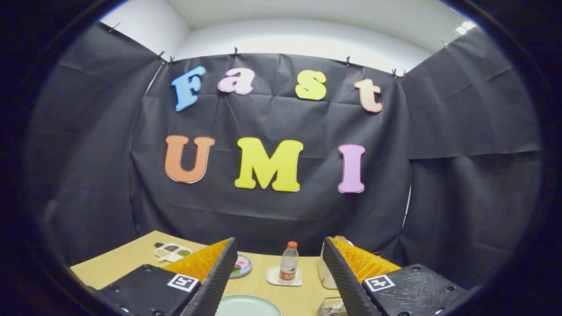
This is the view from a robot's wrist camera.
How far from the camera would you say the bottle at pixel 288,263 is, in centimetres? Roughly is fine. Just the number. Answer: 47
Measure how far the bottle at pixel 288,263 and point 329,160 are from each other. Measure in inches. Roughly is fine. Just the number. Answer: 25
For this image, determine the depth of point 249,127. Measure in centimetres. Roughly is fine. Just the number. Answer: 92
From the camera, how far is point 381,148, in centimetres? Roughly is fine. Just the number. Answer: 89
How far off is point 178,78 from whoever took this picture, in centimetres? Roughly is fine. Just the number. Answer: 96
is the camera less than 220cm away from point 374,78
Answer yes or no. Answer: yes
